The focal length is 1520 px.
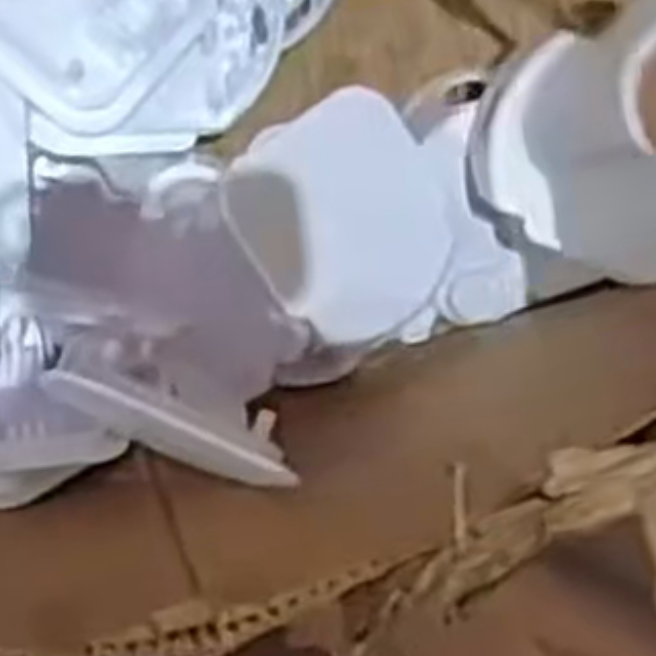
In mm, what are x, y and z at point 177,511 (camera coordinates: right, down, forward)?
(-54, 65, 543)

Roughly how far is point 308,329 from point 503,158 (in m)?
0.10

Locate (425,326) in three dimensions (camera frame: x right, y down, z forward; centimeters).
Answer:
(4.2, -0.1, 67.7)

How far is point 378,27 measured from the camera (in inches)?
26.69

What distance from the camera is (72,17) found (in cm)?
60.0

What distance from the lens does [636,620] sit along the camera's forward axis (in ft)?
2.81

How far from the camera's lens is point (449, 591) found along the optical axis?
1.488 feet

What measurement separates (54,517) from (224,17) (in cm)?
21.6

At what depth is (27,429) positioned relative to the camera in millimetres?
549

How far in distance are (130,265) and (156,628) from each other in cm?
24.3

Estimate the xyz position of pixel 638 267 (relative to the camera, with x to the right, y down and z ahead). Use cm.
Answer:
(12.3, -2.5, 62.8)

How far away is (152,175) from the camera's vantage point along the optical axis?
0.64m

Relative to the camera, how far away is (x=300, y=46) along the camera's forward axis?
0.67 m

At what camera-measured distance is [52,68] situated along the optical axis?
58.2 cm

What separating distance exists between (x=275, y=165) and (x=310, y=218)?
25mm

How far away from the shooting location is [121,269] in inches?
25.95
